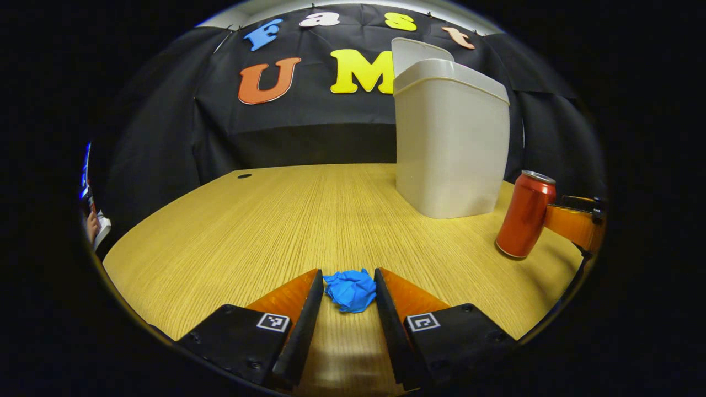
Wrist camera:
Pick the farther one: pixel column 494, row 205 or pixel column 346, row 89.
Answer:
pixel column 346, row 89
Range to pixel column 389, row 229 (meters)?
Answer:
0.229
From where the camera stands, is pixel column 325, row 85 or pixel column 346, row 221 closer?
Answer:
pixel column 346, row 221
